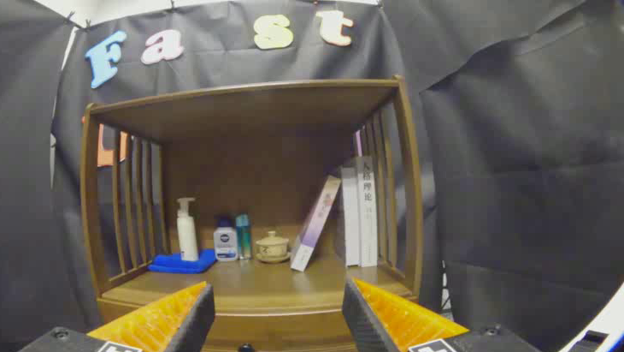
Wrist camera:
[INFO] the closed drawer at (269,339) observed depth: 35.0 cm
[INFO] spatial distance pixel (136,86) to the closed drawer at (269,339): 131.1 cm
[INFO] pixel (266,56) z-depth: 119.7 cm
